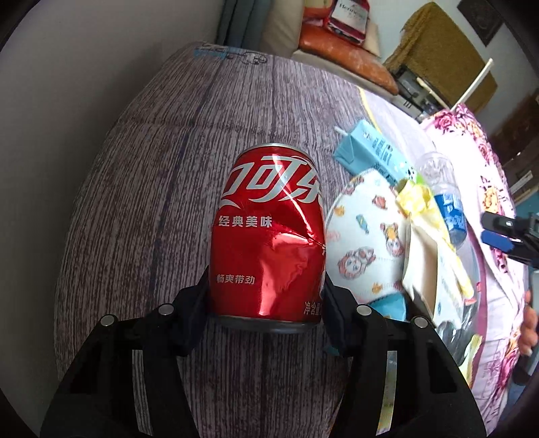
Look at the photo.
Of the grey striped cloth @ column 135, row 209 and the dented red can @ column 268, row 236, the one sitting further away is the grey striped cloth.
Side to side, the width of the dented red can @ column 268, row 236 is about 0.052 meters.
Of the blue carton @ column 374, row 152 and the printed white wrapper @ column 366, row 243, the more remote from the camera is the blue carton.
